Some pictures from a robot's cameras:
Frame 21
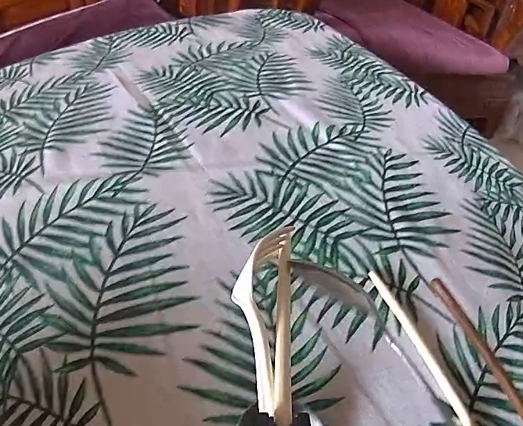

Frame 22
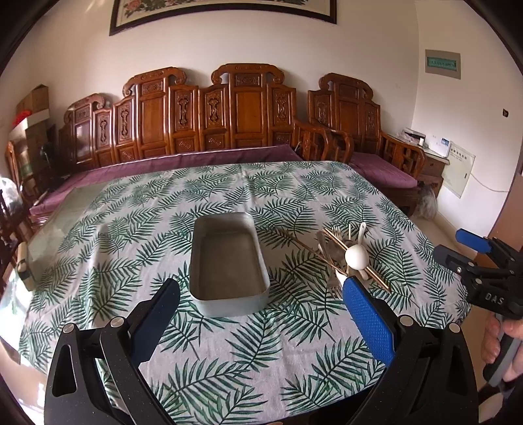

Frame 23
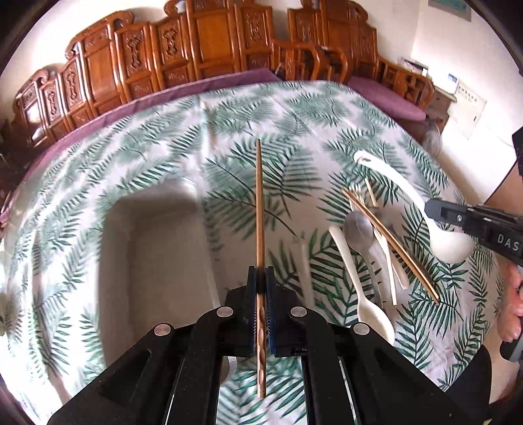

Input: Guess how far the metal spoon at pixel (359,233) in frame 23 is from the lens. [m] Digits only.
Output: 0.223
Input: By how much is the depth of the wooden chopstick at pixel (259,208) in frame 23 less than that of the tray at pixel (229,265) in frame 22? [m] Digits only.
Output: 0.222
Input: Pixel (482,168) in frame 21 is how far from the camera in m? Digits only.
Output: 0.372
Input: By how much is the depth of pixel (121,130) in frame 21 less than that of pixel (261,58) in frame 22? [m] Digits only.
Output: 0.758
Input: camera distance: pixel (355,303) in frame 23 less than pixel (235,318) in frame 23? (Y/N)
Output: N
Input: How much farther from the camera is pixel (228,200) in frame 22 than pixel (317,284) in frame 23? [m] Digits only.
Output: 0.371
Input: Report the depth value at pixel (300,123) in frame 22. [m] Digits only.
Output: 1.218
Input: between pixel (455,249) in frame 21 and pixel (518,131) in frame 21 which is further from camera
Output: pixel (518,131) in frame 21
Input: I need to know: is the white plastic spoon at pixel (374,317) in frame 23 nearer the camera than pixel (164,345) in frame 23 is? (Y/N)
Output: N
